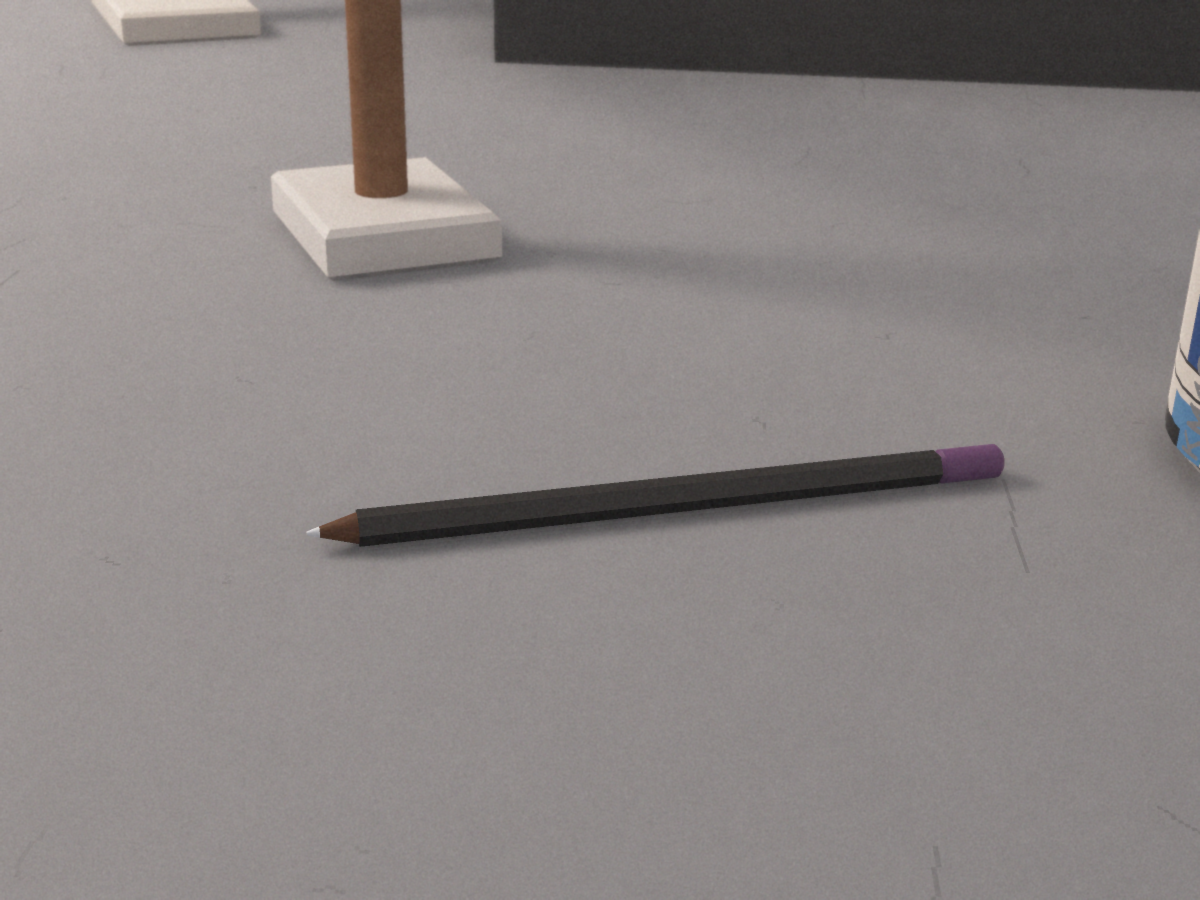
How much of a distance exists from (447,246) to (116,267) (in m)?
0.10

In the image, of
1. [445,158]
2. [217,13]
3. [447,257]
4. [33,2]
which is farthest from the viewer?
[33,2]

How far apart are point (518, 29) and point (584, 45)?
3.0cm

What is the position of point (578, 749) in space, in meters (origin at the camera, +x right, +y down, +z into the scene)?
(-0.003, 0.047, 0.249)

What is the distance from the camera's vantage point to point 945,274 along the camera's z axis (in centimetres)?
45.9

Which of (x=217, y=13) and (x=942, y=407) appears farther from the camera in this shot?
(x=217, y=13)

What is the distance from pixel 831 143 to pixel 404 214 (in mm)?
206

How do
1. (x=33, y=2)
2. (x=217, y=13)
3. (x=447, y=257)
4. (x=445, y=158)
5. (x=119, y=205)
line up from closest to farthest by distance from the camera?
(x=447, y=257)
(x=119, y=205)
(x=445, y=158)
(x=217, y=13)
(x=33, y=2)

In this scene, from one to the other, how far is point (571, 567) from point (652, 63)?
45.1 cm

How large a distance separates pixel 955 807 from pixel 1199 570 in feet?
0.31

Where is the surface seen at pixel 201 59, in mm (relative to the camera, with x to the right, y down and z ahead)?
(-179, -176, 710)

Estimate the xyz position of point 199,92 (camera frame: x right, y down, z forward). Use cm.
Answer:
(-16.5, -14.8, 65.1)

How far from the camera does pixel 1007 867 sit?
225 millimetres

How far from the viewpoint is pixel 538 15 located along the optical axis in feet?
2.31

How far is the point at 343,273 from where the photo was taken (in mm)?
443

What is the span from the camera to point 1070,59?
68.4 cm

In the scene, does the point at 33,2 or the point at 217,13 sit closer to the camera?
the point at 217,13

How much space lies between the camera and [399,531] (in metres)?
0.30

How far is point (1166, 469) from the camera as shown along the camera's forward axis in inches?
13.53

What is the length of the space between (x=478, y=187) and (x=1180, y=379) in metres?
0.27

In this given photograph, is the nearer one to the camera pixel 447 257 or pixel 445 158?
pixel 447 257

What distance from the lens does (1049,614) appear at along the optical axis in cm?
28.8

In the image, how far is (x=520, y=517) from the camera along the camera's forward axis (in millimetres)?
310
